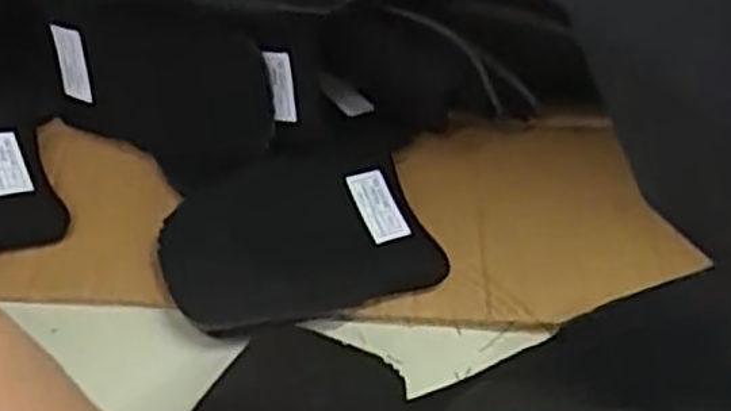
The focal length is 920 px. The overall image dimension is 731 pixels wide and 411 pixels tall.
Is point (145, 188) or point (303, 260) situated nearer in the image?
point (303, 260)

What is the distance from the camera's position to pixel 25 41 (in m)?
0.487

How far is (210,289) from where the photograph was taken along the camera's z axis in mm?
436

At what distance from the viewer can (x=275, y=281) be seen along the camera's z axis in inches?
17.33

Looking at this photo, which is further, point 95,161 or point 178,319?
point 95,161

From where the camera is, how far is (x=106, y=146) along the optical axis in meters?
0.511

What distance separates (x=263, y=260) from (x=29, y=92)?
174 millimetres

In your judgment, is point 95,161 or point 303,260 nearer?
point 303,260

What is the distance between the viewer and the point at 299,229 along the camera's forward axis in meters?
0.454

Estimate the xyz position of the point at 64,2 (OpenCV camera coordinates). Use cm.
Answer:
(-15.0, -10.1, 46.4)

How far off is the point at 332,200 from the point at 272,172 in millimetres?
34

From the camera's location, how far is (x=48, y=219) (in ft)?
1.528

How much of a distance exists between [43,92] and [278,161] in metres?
0.144

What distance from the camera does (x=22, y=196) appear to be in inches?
18.20

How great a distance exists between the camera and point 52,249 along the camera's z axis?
0.468 metres

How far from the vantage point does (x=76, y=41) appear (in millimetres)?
483

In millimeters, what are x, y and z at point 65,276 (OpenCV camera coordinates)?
(-152, 36, 465)

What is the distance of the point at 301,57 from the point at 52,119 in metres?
0.147

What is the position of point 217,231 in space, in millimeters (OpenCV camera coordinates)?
(-73, 13, 450)
